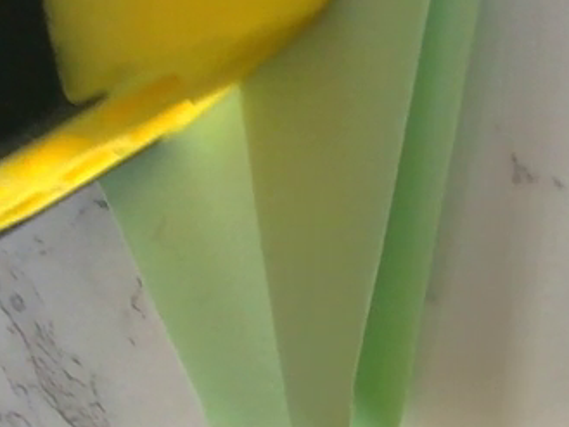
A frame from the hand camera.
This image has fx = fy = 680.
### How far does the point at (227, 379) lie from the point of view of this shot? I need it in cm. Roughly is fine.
The depth is 11 cm.

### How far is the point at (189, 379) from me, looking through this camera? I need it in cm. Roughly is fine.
Close to 11 cm.

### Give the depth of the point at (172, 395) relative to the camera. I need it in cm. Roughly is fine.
Roughly 12 cm.

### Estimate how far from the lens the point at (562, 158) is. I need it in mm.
It's about 73 mm away.

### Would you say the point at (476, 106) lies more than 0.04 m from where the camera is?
Yep.

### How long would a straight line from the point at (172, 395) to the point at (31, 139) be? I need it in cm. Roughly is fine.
I'd say 7 cm.

